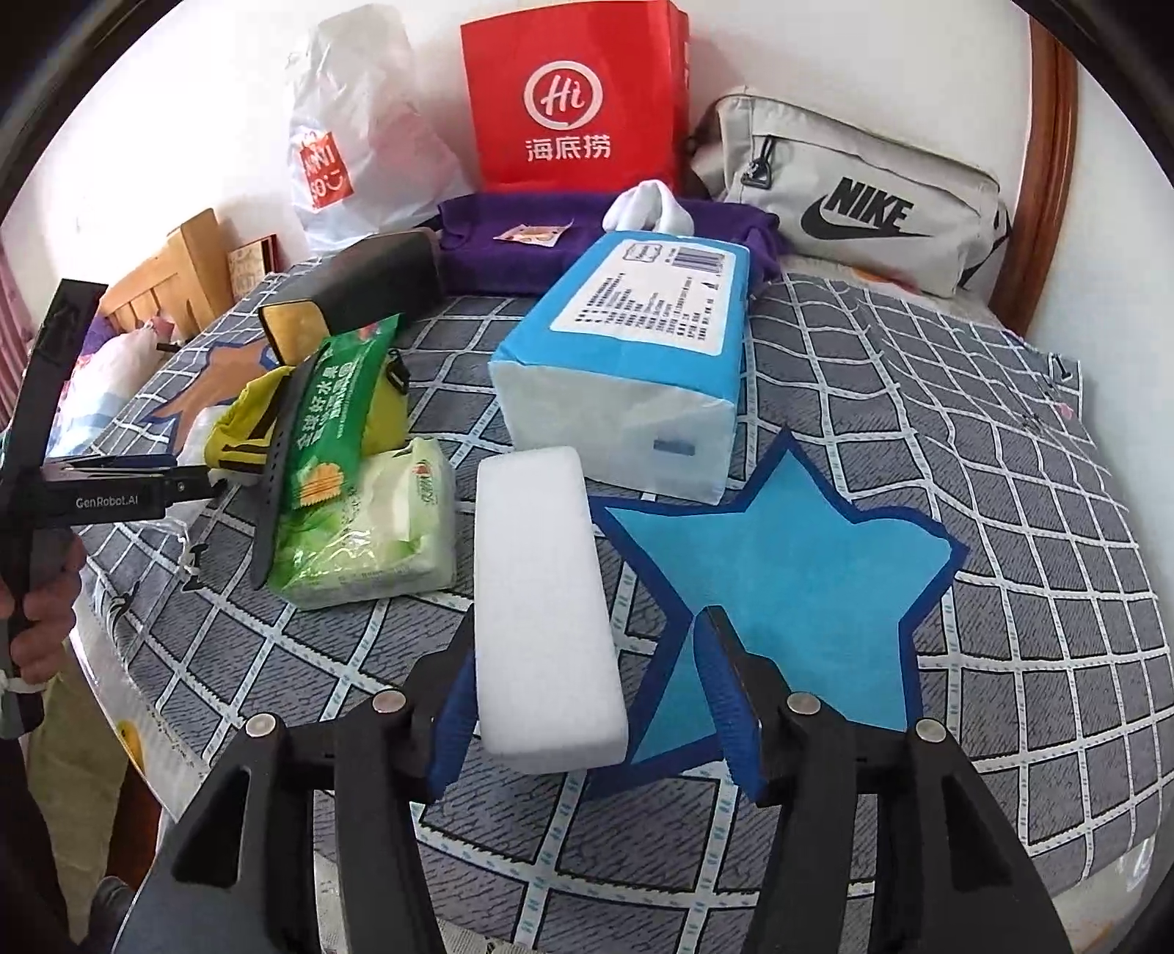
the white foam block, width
3.1 cm
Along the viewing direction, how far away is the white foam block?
10.3 cm
